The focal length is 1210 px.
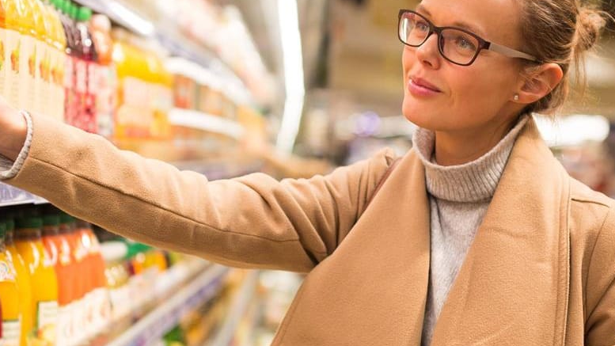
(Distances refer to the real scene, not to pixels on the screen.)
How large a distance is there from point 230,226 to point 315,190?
21 centimetres

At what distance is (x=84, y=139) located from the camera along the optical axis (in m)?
1.66

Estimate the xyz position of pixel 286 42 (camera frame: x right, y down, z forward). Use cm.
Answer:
(-13, -82, 762)

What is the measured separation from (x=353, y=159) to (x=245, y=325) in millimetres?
6242

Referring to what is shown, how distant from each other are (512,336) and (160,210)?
0.53 m

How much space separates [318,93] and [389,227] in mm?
6404

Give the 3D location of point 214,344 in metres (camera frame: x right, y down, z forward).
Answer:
(-0.37, 0.69, 4.88)

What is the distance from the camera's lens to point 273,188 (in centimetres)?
196

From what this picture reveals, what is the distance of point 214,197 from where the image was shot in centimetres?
184

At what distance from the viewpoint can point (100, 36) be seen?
8.44 ft

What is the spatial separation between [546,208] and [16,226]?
44.2 inches

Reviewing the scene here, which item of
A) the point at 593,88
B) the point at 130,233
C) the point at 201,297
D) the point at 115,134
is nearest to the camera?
the point at 130,233

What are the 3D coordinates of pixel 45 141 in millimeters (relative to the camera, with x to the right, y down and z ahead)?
(-340, -41, 1599)

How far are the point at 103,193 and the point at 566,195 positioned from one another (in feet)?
2.22

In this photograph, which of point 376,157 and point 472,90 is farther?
point 376,157

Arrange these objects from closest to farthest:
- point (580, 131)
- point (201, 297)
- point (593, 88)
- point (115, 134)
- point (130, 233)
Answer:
point (130, 233)
point (593, 88)
point (115, 134)
point (201, 297)
point (580, 131)

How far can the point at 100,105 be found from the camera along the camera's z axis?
2566 millimetres

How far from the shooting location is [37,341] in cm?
224

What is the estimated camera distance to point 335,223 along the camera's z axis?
2.02 metres

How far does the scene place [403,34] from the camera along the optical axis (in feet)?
6.17

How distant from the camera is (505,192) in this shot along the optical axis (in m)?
1.79

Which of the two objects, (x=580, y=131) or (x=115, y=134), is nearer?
(x=115, y=134)
